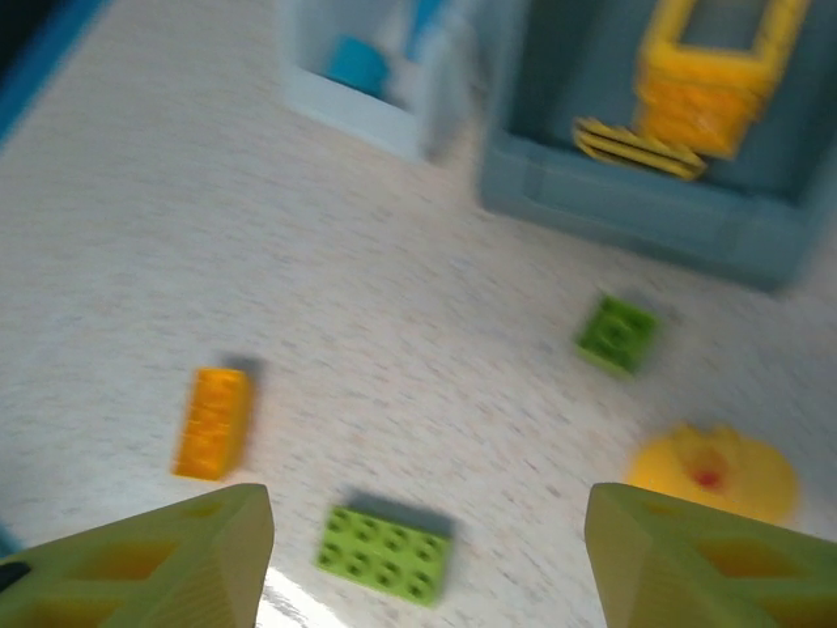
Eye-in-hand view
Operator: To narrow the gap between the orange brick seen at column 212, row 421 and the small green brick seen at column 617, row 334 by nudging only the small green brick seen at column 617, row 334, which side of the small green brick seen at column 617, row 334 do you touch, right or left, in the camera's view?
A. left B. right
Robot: B.
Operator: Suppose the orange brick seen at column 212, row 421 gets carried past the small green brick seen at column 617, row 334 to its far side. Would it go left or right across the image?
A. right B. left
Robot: A.
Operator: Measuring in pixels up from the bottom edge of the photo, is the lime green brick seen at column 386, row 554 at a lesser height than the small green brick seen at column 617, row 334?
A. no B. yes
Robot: B.
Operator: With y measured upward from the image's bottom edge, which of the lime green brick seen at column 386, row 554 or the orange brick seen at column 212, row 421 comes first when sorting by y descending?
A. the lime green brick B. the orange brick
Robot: B.
